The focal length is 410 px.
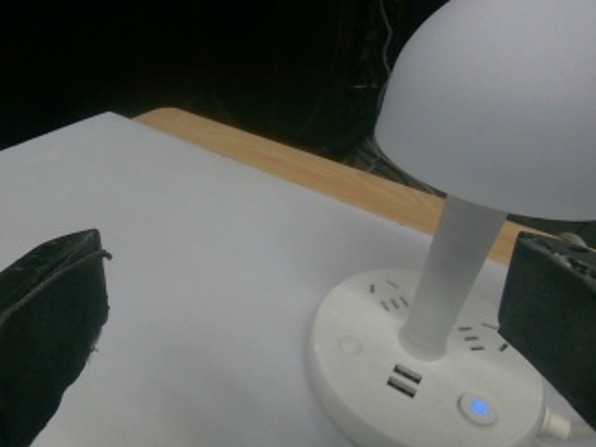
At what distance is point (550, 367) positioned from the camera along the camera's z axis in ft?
0.261

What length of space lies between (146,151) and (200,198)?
0.114 m

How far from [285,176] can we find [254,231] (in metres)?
0.127

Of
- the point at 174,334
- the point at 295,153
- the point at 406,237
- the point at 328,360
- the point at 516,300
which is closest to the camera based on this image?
the point at 516,300

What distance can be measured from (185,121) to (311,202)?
26.4 centimetres

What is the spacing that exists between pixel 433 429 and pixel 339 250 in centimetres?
15.7

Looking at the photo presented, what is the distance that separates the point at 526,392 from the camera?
0.667 feet

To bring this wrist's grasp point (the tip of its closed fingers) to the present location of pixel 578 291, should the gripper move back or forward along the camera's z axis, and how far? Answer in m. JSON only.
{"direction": "back", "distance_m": 0.039}

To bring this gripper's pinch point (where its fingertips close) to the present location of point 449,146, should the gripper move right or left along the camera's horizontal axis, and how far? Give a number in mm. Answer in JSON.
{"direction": "right", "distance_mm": 46}

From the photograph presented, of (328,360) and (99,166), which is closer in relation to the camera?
(328,360)

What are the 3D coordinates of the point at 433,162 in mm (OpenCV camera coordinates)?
(41, -19, 129)

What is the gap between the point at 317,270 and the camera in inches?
11.92

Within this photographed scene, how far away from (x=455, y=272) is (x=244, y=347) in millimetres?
130

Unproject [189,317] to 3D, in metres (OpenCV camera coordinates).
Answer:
(-0.071, 0.061, 0.257)

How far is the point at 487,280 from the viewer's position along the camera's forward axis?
0.311 metres

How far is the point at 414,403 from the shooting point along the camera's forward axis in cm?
19.4

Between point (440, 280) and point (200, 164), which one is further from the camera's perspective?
point (200, 164)

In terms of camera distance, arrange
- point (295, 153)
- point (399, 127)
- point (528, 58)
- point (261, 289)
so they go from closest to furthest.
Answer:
point (528, 58) < point (399, 127) < point (261, 289) < point (295, 153)

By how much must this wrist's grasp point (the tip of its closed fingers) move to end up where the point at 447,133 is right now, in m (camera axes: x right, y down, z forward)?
(0.046, -0.033, 0.011)

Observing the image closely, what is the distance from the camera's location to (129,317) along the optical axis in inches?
9.95

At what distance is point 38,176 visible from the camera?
37.6 centimetres

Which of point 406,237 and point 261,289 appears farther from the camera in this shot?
point 406,237

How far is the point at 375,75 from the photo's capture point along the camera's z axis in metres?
1.671

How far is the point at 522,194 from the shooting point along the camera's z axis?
12.0cm

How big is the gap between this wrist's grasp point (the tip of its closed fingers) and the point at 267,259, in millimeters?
198

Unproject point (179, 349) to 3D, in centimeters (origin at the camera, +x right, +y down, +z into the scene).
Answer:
(-7.1, 7.5, 23.7)

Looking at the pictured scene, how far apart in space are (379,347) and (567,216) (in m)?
0.122
